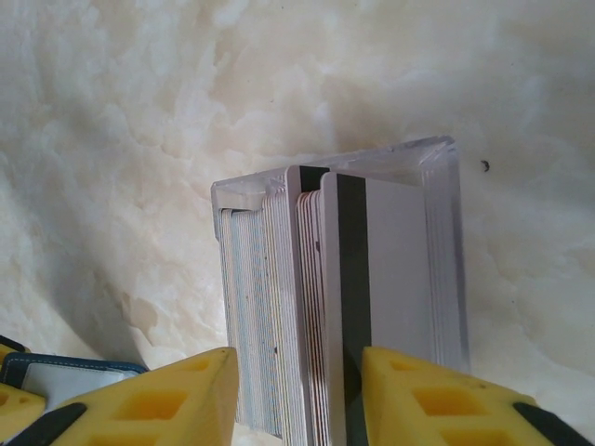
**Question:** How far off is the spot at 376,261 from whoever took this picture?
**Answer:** approx. 4.1 in

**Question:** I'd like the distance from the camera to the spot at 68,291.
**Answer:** approx. 11.9 in

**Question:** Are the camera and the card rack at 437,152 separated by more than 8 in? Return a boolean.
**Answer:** false

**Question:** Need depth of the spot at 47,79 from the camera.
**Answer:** approx. 11.7 in

